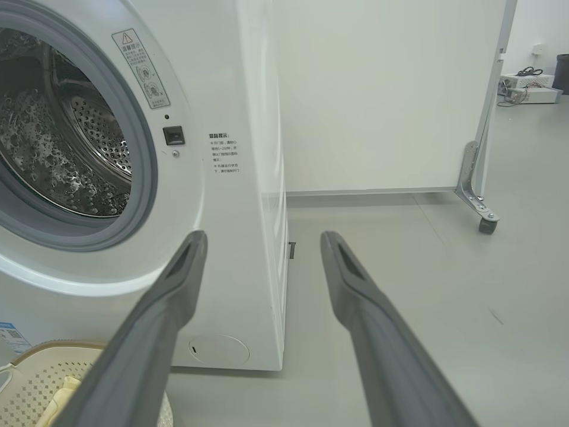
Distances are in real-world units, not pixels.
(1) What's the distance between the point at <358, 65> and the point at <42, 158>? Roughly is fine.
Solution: 83 cm
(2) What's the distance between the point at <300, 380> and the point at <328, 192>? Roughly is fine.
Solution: 68 cm
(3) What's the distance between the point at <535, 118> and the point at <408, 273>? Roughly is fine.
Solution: 198 cm
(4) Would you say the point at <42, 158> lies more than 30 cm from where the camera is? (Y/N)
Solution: Y
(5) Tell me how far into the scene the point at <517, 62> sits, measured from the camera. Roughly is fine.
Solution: 284 cm
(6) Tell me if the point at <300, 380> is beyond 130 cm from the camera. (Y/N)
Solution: N
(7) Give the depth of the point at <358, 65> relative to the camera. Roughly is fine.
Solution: 88 cm
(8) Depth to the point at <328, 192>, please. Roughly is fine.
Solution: 109 cm
